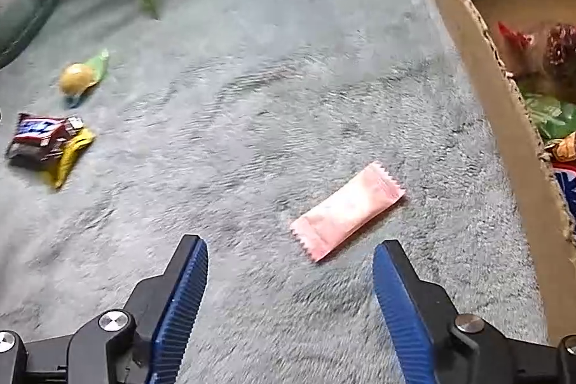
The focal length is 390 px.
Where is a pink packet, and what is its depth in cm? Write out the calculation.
Location: (347, 213)
Opposite edges: (302, 245), (392, 177)
Span in the image = √((392 − 302)² + (245 − 177)²) = 113 px
Actual span ≈ 5.1 cm
Distance = focal length × actual span ÷ span in the image = 390 × 5.1 ÷ 113 = 17.6 cm
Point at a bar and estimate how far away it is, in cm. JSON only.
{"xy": [42, 137], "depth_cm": 23.6}
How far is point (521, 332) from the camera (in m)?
0.123
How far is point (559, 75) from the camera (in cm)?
13.8
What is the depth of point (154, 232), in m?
0.196
